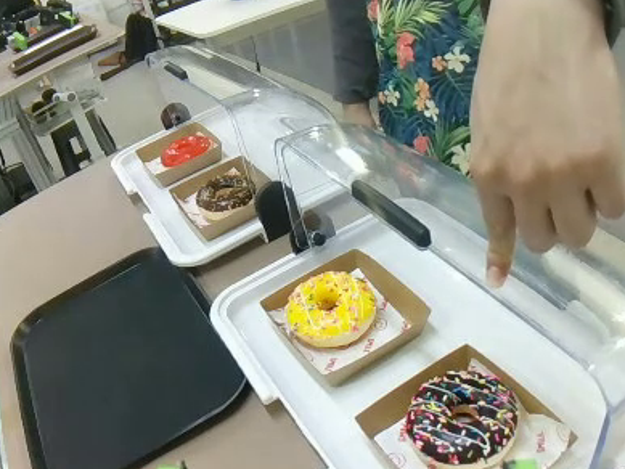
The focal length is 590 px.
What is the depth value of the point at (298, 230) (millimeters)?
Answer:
667 millimeters
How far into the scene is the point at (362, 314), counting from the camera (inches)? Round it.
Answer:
21 inches
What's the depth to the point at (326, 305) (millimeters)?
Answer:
578 millimeters
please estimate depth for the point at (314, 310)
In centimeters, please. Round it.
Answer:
56 centimeters
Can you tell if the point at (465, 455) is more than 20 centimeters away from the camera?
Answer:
Yes
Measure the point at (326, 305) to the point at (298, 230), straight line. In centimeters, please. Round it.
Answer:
12 centimeters
